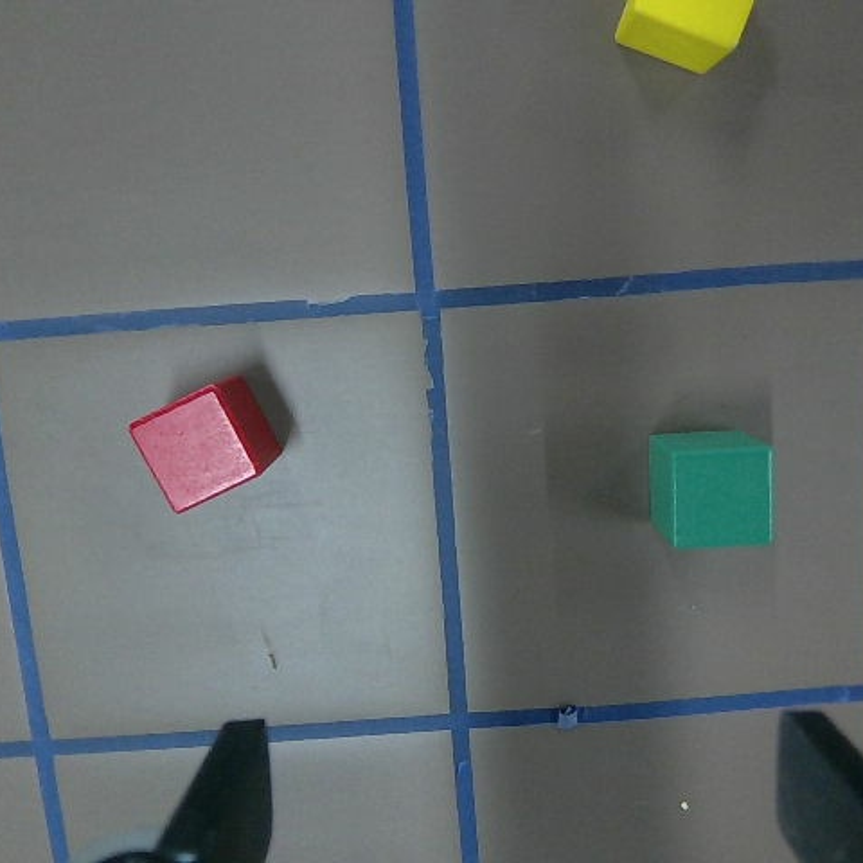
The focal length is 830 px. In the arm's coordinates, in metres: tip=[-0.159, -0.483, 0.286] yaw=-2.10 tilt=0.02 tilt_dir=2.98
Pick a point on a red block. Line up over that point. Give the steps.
Red block: at (209, 441)
Spot straight below the gripper: (476, 471)
Gap right in the picture ≈ -0.129 m
Gap up in the picture ≈ 0.026 m
Picture right, in the arm's axes = (cos(yaw), sin(yaw)) = (cos(-2.10), sin(-2.10)) = (-0.505, -0.863)
Picture up, in the arm's axes = (-sin(yaw), cos(yaw)) = (0.863, -0.505)
Move = gap right × picture right + gap up × picture up = -0.129 × (-0.505, -0.863) + 0.026 × (0.863, -0.505) = (0.088, 0.098) m
New position = tip + move = (-0.159, -0.483) + (0.088, 0.098) = (-0.071, -0.385) m
Length of the move = √(0.088² + 0.098²) = 0.132 m
Already lined up (within 0.02 m)? 0.132 ≥ 0.02, so no
